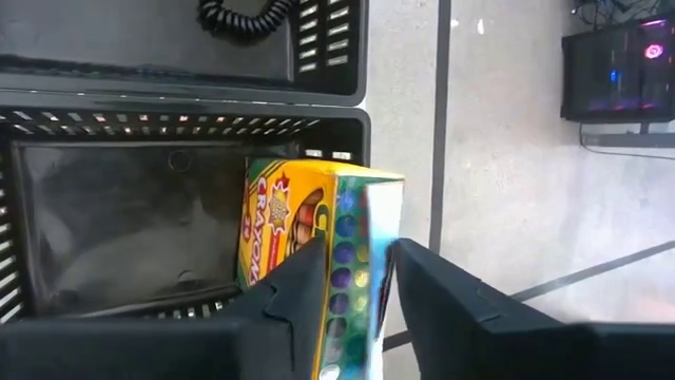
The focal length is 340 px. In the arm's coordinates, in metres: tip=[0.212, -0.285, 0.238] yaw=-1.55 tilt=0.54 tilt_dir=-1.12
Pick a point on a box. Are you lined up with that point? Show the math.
Box: at (306, 195)
Where the gripper would land: (368, 250)
Offset right in the picture ≈ -0.014 m
Offset up in the picture ≈ 0.016 m
Picture right, in the arm's axes = (cos(yaw), sin(yaw)) = (cos(-1.55), sin(-1.55)) = (0.021, -1.000)
Picture up, in the arm's axes = (-sin(yaw), cos(yaw)) = (1.000, 0.021)
Move = offset right × picture right + offset up × picture up = -0.014 × (0.021, -1.000) + 0.016 × (1.000, 0.021) = (0.016, 0.014) m
Goal = tip + move = (0.212, -0.285) + (0.016, 0.014) = (0.228, -0.271) m
Length of the move = √(0.016² + 0.014²) = 0.021 m
Lined up (within 0.02 m)? 0.021 ≥ 0.02, so no
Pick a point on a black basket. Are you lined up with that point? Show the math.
Black basket: at (130, 48)
Where the gripper would land: (368, 250)
Offset right in the picture ≈ -0.064 m
Offset up in the picture ≈ 0.076 m
Picture right, in the arm's axes = (cos(yaw), sin(yaw)) = (cos(-1.55), sin(-1.55)) = (0.021, -1.000)
Picture up, in the arm's axes = (-sin(yaw), cos(yaw)) = (1.000, 0.021)
Move = offset right × picture right + offset up × picture up = -0.064 × (0.021, -1.000) + 0.076 × (1.000, 0.021) = (0.075, 0.066) m
Goal = tip + move = (0.212, -0.285) + (0.075, 0.066) = (0.287, -0.219) m
Length of the move = √(0.075² + 0.066²) = 0.100 m
Lined up (within 0.02 m)? 0.100 ≥ 0.02, so no
